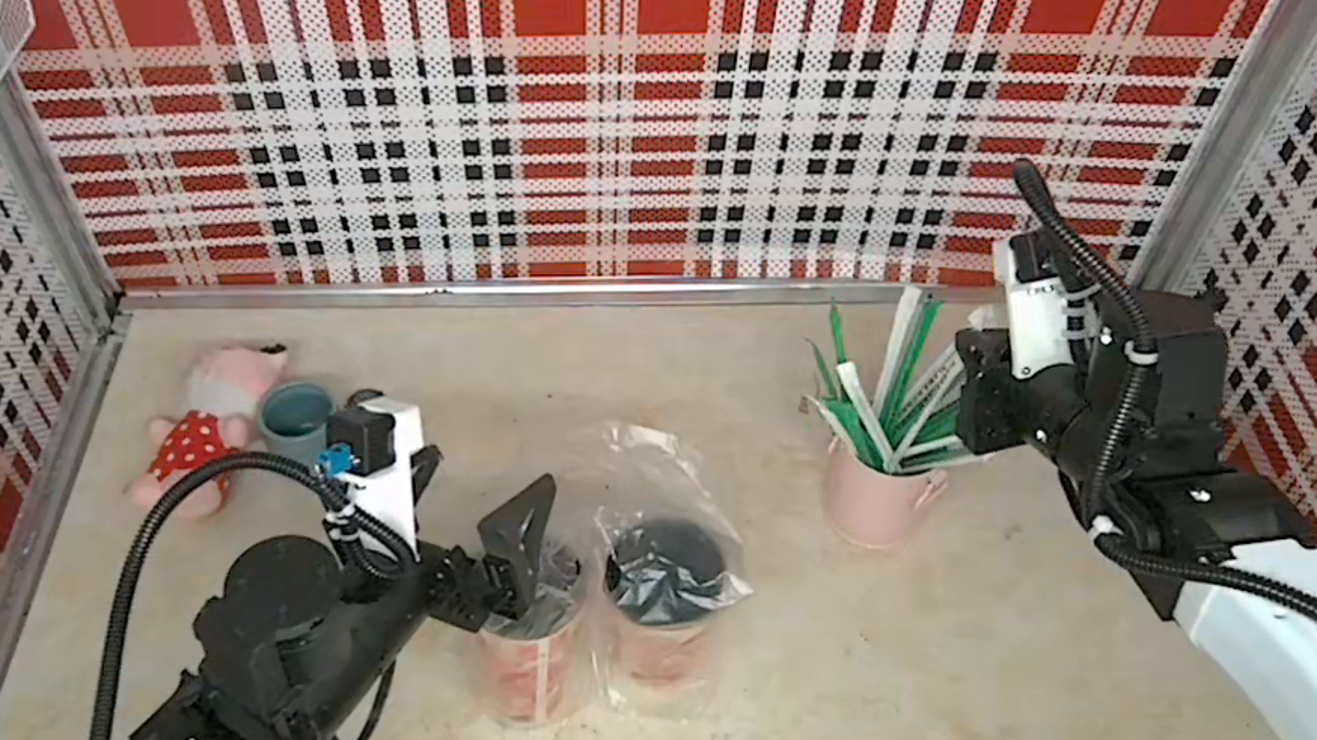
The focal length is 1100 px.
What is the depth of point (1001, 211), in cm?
120.7
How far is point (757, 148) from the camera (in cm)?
115.8
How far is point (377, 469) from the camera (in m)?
0.600
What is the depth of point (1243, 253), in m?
1.110
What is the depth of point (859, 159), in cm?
117.3
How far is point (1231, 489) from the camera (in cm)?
57.8
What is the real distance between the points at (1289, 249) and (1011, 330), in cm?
52.2
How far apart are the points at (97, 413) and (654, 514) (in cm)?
66.3
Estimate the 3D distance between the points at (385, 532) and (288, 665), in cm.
9.0
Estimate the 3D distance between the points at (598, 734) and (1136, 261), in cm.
81.7
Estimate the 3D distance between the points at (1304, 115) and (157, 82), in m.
1.076
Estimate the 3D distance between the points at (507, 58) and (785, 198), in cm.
34.8
